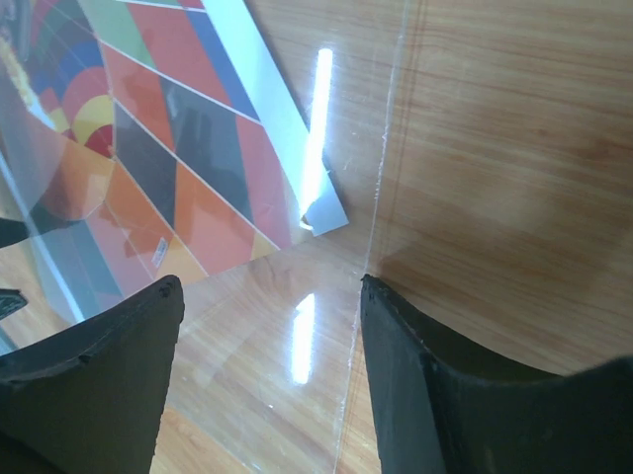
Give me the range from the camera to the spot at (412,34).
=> approximately 11.4 centimetres
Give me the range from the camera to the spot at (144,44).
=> approximately 17.1 centimetres
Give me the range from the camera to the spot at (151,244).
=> approximately 22.7 centimetres
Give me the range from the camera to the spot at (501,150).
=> approximately 11.3 centimetres
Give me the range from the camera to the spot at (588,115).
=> approximately 10.0 centimetres
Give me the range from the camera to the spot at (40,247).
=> approximately 34.0 centimetres
